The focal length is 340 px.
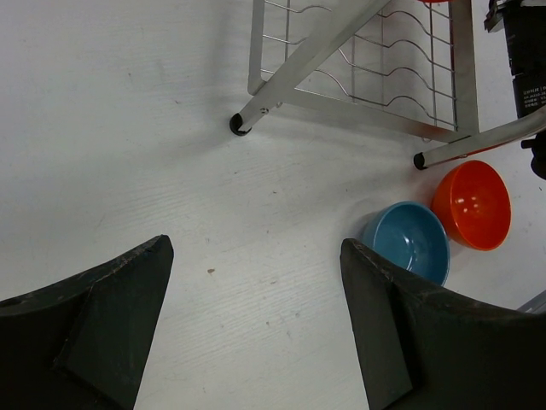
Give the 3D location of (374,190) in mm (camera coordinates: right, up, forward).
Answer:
(132, 22, 412)

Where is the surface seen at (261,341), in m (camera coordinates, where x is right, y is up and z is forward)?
(-0.005, -0.131, 0.330)

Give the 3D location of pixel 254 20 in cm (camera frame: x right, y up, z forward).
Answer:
(-1.1, 16.7, 29.7)

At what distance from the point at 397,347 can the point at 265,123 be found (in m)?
0.31

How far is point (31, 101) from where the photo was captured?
0.901 ft

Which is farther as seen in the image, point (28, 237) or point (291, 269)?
point (291, 269)

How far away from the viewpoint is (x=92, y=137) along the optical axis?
290 millimetres

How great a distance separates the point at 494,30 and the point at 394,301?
408mm

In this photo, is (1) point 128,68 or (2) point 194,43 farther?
(2) point 194,43

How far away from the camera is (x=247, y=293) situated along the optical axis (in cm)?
33.1

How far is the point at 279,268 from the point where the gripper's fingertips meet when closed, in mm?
204

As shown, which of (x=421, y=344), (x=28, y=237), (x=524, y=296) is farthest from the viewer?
(x=524, y=296)

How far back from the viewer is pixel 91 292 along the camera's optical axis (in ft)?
0.28

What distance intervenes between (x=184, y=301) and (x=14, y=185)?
168mm

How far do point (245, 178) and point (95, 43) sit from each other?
0.604 feet

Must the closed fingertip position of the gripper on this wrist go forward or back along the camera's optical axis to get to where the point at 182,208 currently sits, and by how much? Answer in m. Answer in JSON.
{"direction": "forward", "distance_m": 0.166}

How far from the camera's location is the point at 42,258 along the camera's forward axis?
0.870ft

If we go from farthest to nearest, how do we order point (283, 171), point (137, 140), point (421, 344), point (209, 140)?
point (283, 171)
point (209, 140)
point (137, 140)
point (421, 344)

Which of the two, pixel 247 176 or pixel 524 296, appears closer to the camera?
pixel 247 176

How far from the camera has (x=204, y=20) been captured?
34.7cm

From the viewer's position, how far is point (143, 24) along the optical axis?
0.32 meters

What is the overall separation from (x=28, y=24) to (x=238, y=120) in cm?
19.4

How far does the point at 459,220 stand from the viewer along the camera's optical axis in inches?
17.52

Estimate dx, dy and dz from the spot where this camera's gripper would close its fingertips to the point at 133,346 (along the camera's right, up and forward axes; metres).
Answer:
(-0.039, -0.029, -0.039)

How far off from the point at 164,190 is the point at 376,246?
0.820 ft

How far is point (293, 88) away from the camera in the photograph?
0.837 feet

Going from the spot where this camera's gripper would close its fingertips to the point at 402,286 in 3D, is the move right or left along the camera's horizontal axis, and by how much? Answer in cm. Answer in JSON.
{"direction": "right", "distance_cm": 4.1}
